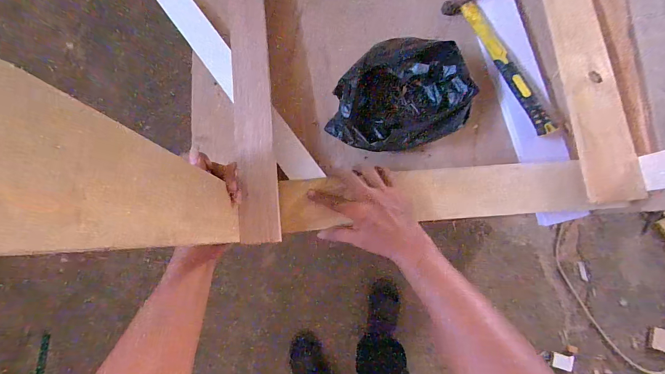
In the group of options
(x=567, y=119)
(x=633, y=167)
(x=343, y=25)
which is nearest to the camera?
(x=633, y=167)

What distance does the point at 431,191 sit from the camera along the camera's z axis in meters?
0.481

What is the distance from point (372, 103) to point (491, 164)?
0.217 meters

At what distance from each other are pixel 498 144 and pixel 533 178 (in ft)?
0.246

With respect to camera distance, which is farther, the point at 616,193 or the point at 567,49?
the point at 567,49

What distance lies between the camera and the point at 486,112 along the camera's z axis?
52.4cm

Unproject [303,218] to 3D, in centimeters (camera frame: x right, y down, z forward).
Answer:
(-4.4, 4.8, 46.7)

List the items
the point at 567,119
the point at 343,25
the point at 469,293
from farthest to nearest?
the point at 343,25 > the point at 567,119 > the point at 469,293

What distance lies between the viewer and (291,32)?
0.542 metres

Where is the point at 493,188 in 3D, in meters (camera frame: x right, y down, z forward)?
(0.255, 0.002, 0.491)

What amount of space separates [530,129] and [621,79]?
6.81 inches

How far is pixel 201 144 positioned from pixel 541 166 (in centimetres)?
54.3

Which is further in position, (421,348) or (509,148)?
(509,148)

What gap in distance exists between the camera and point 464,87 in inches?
18.87

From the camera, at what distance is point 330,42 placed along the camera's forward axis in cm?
56.9

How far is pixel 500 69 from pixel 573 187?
0.216 m

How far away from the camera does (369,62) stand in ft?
1.563

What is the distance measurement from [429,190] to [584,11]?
373 mm

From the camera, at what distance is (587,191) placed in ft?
1.509

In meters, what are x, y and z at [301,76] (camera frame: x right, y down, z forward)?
(-0.054, -0.189, 0.532)

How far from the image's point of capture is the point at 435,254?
0.418 meters

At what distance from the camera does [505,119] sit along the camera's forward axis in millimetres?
516
